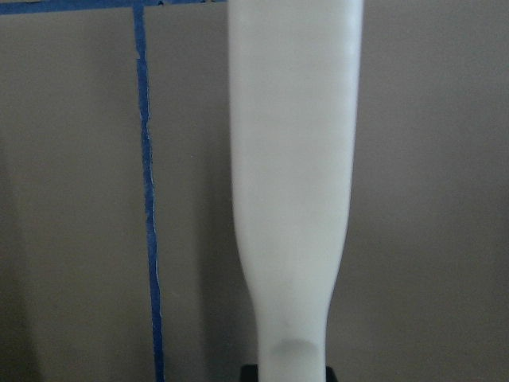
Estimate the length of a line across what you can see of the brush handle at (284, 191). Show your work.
Physical size ≈ 3.9 cm
Edge pixels: (233, 191), (349, 191)
Size in pixels = 349 - 233 = 116 px
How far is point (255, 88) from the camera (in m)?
0.12
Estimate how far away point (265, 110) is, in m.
0.12
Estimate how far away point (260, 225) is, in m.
0.12
